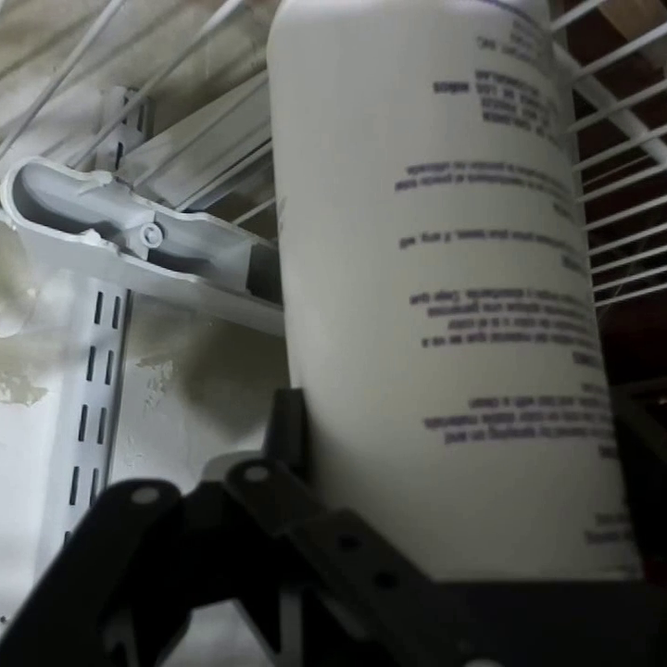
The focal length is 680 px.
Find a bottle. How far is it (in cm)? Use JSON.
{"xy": [445, 358], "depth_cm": 12.9}
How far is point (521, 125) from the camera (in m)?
0.14
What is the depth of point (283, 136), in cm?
16.1
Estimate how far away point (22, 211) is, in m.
0.27
